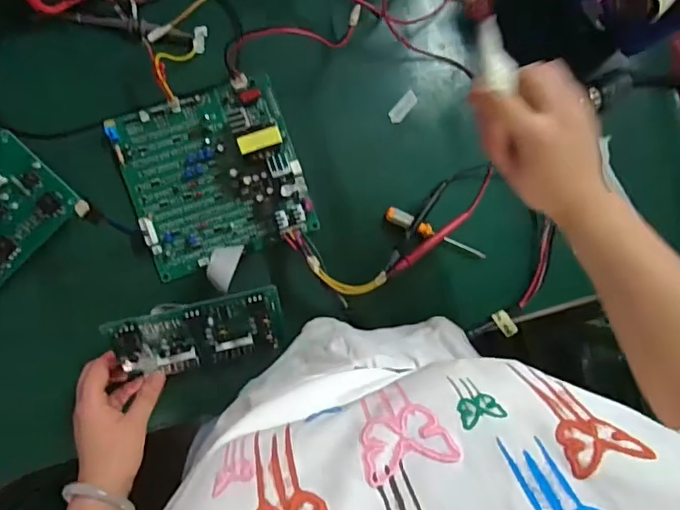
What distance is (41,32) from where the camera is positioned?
521 mm

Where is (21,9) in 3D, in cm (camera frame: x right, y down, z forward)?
(-31.4, -24.1, 50.9)

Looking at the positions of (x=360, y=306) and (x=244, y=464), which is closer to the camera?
(x=244, y=464)

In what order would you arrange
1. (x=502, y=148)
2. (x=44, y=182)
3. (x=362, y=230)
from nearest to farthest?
(x=502, y=148) → (x=44, y=182) → (x=362, y=230)

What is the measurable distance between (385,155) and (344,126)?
0.06 m

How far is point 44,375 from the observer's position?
1.887 ft

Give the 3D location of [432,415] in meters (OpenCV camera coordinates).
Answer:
(0.045, 0.078, 0.250)

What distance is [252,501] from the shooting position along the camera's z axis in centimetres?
23.7

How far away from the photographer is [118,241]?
534 mm

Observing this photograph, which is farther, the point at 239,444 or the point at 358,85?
the point at 358,85

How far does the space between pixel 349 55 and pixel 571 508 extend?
0.51 metres

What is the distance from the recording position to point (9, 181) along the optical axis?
0.50 metres

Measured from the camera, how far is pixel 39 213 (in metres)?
0.51

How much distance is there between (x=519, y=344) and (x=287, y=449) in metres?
0.66

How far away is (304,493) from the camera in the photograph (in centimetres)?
23.4

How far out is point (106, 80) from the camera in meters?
0.55

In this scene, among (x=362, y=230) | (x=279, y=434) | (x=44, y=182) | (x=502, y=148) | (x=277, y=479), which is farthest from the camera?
(x=362, y=230)

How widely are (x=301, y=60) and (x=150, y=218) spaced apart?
0.24m

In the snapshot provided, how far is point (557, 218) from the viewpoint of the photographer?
0.43 m

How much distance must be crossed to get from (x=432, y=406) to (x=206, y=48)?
1.517 ft

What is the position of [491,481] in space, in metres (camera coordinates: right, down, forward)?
(0.065, 0.098, 0.223)

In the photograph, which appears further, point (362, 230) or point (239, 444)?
point (362, 230)

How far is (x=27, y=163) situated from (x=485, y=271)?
0.51 meters
